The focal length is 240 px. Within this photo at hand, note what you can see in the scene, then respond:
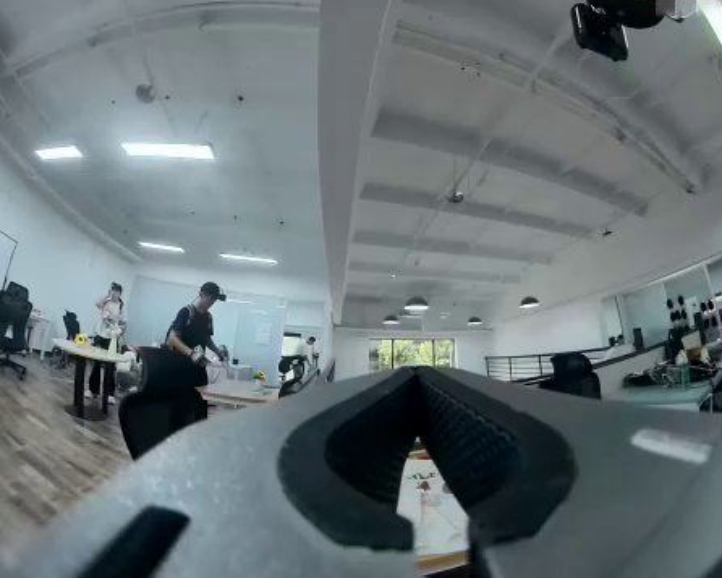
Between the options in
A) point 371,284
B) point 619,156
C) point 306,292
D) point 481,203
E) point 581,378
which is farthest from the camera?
point 371,284

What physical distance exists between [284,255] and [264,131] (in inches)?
141.25

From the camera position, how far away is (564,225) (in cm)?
414.1

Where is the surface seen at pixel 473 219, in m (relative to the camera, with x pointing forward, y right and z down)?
(4.335, 2.201, -1.352)

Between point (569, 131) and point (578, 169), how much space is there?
92.0cm

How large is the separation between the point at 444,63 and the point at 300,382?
2892 mm

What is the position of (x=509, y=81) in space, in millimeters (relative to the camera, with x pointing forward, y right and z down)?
(1402, 1229, -1798)

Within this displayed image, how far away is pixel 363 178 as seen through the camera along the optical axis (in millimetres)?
3569

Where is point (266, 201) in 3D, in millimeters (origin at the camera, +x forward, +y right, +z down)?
(4438, -1844, -1598)

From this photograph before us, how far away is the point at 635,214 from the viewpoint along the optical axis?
2.862 metres

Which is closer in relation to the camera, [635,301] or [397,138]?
[397,138]

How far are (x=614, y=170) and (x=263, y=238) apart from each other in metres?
7.280

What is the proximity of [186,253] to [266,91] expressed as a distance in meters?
5.006

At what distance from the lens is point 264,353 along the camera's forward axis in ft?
18.485

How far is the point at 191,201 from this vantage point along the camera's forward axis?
4.579m

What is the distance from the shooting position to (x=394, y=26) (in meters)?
1.176

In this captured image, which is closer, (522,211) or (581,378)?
(581,378)

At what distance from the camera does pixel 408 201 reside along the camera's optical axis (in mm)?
3863

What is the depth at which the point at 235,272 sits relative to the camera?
5927mm

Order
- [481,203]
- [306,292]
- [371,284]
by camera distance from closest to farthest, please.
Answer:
1. [481,203]
2. [306,292]
3. [371,284]

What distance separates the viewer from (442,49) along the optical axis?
1327 mm

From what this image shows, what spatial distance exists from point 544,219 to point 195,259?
8.204 meters

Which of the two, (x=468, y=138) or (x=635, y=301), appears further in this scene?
(x=635, y=301)
